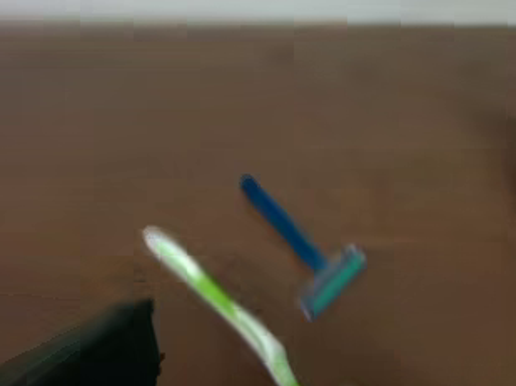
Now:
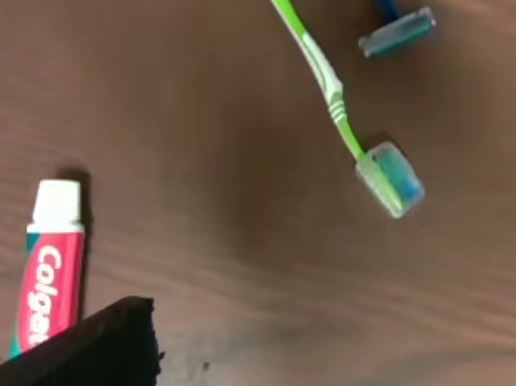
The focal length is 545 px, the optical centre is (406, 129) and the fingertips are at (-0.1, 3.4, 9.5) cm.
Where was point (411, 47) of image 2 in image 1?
[350, 292]
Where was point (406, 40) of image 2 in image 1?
[342, 284]
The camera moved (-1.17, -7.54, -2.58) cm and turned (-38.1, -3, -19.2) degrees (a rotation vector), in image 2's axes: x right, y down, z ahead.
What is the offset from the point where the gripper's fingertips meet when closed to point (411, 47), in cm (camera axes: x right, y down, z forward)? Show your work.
Same point in image 1: (350, 292)
Lens distortion: small
Corrected for the turn = (350, 292) rotated by (38.1, 3, 19.2) degrees = (389, -102)
Parallax in y = -102 − 47 = -149 px
Pixels from centre = -102 − 129 = -231 px
Depth = (focal length × move down − pixels from centre × move ahead) / parallax = (545 × (-7.54) − (-231) × (-2.58)) / (-149) = (-4109.3 − 595.98) / (-149) = -4705.28 / (-149) = 31.6 cm
Right of the camera = (x − centre x) × depth / focal length = (411 − 406) × 31.6 / 545 = 0.3 cm
Down from the camera = (y − centre y) × depth / focal length = (47 − 129) × 31.6 / 545 = -4.8 cm
From the fingertips = (right, down, depth) − fingertips = (0.3, -4.8, 31.6) − (-0.1, 3.4, 9.5) = (0.4, -8.2, 22.1) cm
Is that point where the fingertips would close? no
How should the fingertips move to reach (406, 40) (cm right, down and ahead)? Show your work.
Same point in image 1: (342, 284)
Lens distortion: small
Corrected for the turn = (342, 284) rotated by (38.1, 3, 19.2) degrees = (384, -114)
Parallax in y = -114 − 40 = -154 px
Pixels from centre = -114 − 129 = -243 px
Depth = (focal length × move down − pixels from centre × move ahead) / parallax = (545 × (-7.54) − (-243) × (-2.58)) / (-154) = (-4109.3 − 626.94) / (-154) = -4736.24 / (-154) = 30.8 cm
Right of the camera = (x − centre x) × depth / focal length = (406 − 406) × 30.8 / 545 = 0.0 cm
Down from the camera = (y − centre y) × depth / focal length = (40 − 129) × 30.8 / 545 = -5.0 cm
From the fingertips = (right, down, depth) − fingertips = (0.0, -5.0, 30.8) − (-0.1, 3.4, 9.5) = (0.1, -8.4, 21.3) cm
Is that point where the fingertips would close? no
